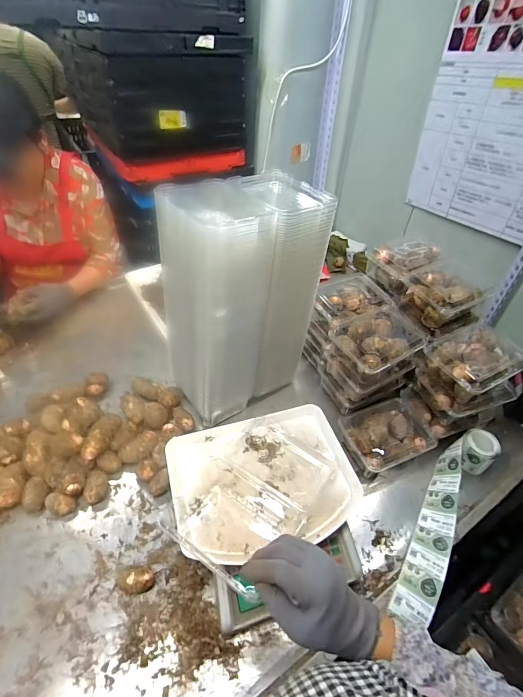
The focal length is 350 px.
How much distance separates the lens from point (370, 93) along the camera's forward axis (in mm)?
1176

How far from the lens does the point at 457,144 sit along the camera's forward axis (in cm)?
98.1

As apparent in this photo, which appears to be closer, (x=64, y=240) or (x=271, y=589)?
(x=271, y=589)

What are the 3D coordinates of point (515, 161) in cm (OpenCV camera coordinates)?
(63.6, -46.9, 88.4)

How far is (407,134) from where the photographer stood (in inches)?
43.37

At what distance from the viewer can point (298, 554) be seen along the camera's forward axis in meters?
0.374

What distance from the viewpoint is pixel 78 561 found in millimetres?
602

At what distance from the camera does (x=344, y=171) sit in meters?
1.398

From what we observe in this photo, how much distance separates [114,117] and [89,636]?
116.7 cm

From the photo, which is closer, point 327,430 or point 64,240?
point 327,430

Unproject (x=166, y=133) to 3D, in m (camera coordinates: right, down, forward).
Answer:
(-0.288, -0.653, 1.071)

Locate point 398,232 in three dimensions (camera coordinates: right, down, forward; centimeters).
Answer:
(48.3, -40.9, 124.8)

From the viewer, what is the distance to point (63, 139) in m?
2.095

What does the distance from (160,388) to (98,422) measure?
5.99 inches

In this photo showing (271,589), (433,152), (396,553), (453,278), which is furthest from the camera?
(433,152)

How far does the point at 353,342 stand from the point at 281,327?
156mm

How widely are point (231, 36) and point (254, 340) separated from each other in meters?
0.895

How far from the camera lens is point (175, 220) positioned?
1.838 ft

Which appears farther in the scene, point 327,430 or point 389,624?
point 327,430

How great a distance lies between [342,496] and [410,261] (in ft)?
1.809

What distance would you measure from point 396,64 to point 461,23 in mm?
207

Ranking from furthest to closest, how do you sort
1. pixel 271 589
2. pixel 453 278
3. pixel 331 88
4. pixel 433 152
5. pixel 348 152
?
pixel 348 152
pixel 331 88
pixel 433 152
pixel 453 278
pixel 271 589

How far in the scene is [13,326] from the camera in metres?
0.942
